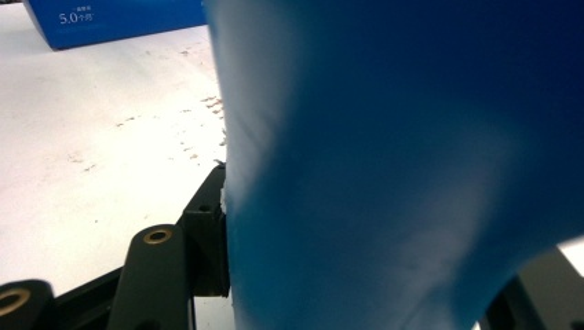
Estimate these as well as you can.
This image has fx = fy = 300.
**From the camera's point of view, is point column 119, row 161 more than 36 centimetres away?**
No

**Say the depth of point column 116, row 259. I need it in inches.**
About 6.1 inches

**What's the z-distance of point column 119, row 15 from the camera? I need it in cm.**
About 35.7 centimetres

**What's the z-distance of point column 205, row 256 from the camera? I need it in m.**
About 0.078 metres

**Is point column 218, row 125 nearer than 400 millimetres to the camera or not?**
Yes

